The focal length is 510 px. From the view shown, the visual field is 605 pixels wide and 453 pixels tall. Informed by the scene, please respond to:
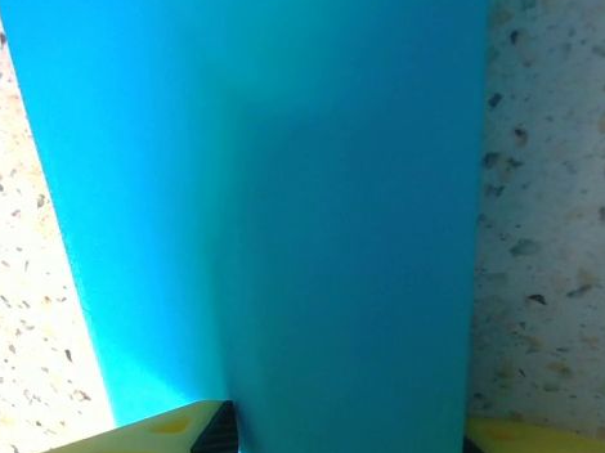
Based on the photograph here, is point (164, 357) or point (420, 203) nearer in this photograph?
point (420, 203)

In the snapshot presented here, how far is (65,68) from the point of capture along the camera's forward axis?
0.285 ft

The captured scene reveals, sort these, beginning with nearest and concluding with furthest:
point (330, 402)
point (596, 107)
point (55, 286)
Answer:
point (596, 107)
point (330, 402)
point (55, 286)

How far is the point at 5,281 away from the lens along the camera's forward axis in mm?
122

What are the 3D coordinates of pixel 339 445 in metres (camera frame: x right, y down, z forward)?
(0.006, 0.038, 0.085)

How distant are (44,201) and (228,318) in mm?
49

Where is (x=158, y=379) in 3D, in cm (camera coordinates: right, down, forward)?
(-2.9, 3.1, 10.3)

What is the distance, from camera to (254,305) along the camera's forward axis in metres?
0.09

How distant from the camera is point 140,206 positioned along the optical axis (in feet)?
0.29

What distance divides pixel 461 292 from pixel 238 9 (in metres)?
0.05

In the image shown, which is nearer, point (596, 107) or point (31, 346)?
point (596, 107)

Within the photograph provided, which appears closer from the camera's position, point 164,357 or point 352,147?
point 352,147

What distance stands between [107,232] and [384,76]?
0.06m

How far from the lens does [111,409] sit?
121mm

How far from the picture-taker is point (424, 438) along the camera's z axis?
77mm

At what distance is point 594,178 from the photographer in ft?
0.20

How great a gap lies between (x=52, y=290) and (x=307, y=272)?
69mm

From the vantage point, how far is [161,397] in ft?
0.34

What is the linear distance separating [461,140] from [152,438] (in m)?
0.06

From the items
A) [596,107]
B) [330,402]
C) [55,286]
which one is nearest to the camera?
[596,107]

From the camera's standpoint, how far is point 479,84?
61mm

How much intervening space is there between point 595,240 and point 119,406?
0.10 metres

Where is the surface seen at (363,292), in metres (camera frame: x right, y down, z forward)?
(0.009, 0.010, 0.074)
